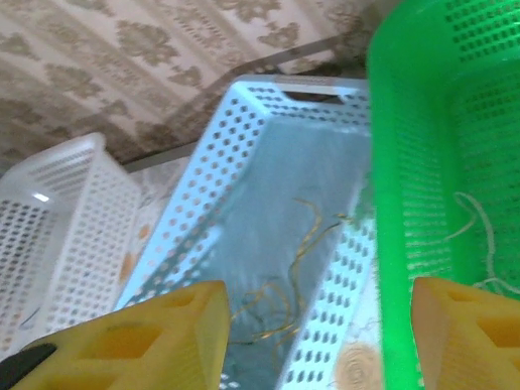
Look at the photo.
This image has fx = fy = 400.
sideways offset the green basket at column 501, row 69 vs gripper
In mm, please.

right by 176

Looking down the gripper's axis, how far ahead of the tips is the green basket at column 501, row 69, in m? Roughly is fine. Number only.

0.30

